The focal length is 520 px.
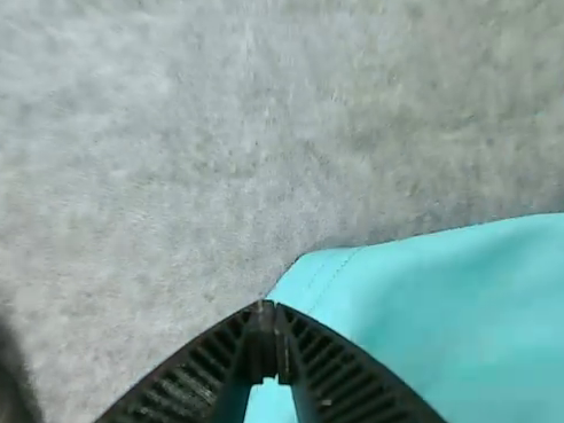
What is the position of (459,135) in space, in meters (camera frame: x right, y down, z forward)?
(0.074, -0.031, 0.216)

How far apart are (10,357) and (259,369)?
14.8cm

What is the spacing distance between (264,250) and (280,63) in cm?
7.6

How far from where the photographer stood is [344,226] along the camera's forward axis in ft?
0.713

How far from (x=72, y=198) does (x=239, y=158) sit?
0.225ft

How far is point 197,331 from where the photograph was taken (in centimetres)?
21.9

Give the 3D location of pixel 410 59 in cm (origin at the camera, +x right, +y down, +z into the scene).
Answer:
(5.2, -6.2, 21.3)

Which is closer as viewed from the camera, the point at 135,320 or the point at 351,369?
the point at 351,369

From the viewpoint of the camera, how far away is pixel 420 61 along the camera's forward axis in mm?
213

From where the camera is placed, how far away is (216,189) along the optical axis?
21.5cm

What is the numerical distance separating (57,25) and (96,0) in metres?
0.018

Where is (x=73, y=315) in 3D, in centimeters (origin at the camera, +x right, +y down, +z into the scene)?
(-8.6, 4.3, 21.8)

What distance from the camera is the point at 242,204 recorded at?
216 millimetres

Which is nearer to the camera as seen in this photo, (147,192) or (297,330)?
(297,330)

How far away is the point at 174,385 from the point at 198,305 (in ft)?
0.404

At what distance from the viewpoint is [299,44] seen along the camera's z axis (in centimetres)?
21.1

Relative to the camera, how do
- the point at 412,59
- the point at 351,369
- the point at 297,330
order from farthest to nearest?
the point at 412,59 > the point at 297,330 > the point at 351,369

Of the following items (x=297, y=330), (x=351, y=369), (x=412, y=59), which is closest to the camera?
(x=351, y=369)

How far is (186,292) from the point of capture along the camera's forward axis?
0.715ft

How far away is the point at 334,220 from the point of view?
0.712 ft

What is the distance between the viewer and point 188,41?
211 mm

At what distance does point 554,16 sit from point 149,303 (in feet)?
0.668

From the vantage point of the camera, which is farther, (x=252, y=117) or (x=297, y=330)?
(x=252, y=117)
